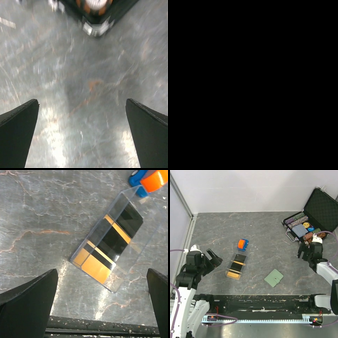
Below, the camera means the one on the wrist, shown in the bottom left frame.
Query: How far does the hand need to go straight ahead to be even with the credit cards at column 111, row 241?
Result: About 15.1 centimetres
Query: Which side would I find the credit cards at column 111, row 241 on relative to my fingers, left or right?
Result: Right
